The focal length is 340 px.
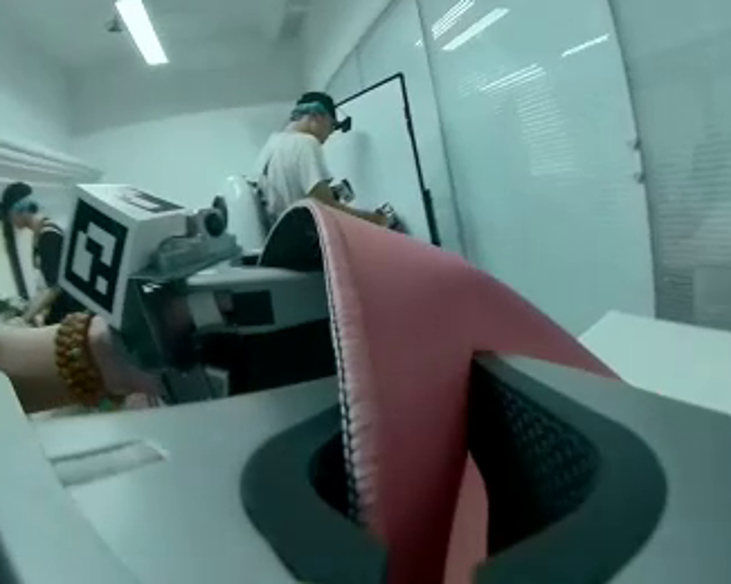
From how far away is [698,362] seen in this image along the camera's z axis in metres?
0.475

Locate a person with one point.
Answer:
(298, 162)

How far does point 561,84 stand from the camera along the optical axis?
2.786 feet

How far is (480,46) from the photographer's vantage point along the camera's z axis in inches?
43.48

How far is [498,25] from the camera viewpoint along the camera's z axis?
971 millimetres

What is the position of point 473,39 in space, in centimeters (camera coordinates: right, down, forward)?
(40.7, -106.5, 112.2)

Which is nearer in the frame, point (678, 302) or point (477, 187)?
point (678, 302)

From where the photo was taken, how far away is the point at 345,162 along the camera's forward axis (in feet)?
6.160

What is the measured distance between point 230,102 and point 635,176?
425.8 centimetres

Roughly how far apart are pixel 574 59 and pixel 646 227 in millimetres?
612

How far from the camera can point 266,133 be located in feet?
12.769

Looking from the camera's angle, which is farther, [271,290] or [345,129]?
[345,129]

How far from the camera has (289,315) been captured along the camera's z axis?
180 mm

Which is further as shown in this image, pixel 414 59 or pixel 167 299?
pixel 414 59

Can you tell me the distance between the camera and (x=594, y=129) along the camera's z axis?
0.811 metres

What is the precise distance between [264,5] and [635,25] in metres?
3.600

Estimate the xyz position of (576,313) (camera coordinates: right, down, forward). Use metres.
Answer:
(0.838, 0.131, 1.234)

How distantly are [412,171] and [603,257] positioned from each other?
35.80 inches
